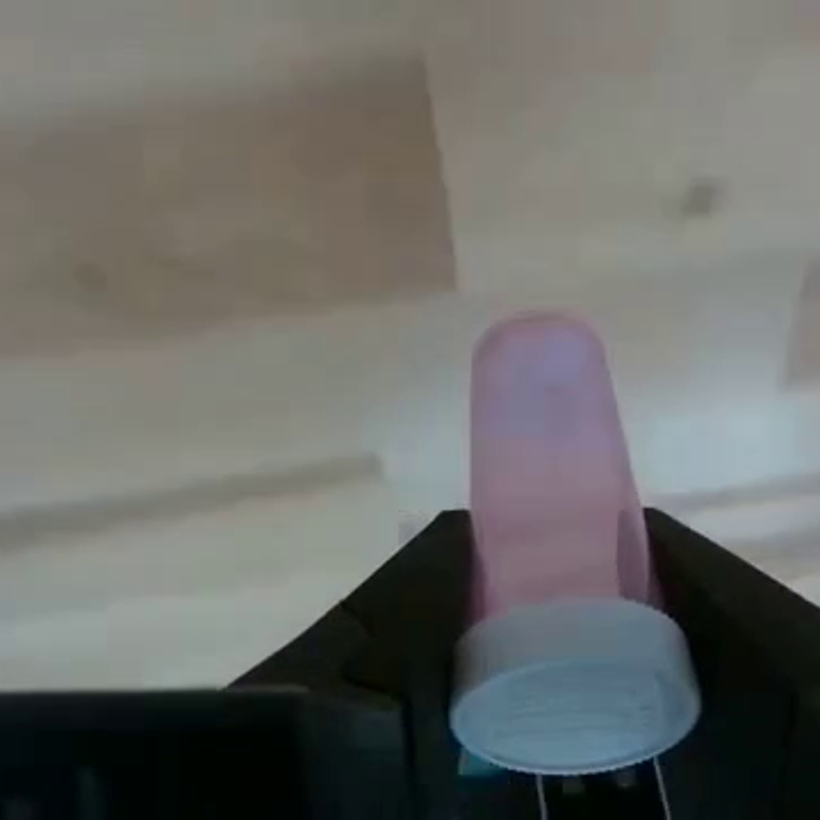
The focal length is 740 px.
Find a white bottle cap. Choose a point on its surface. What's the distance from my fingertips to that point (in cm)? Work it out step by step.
Where the fingertips would meet: pixel (547, 547), depth: about 11.0 cm
White bottle cap: pixel (575, 702), depth: about 7.5 cm
Ahead = object depth - fingertip depth = 7.5 - 11.0 = -3.5 cm
Right of the fingertips: about 0.0 cm
Down from the fingertips: about 1.0 cm
Total distance = sqrt(ahead^2 + right^2 + down^2) = sqrt((-3.5)^2 + 0.0^2 + 1.0^2) = 3.6 cm
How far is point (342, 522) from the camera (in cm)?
19.9
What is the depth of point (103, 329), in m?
0.15
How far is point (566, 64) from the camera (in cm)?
12.8
